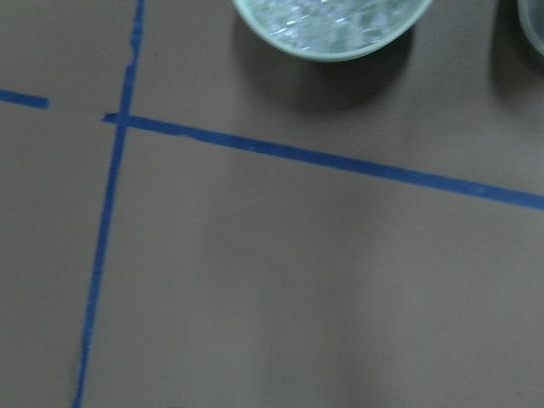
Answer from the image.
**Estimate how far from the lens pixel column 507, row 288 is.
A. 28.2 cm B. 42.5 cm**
A.

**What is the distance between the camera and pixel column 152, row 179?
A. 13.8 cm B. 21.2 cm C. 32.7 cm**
C.

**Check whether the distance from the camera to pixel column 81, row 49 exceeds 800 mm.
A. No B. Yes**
A.

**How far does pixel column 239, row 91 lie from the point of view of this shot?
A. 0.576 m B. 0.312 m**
B.

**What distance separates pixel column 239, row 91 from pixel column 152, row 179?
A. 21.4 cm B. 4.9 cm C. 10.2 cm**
C.

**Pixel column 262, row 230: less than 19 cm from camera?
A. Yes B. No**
B.

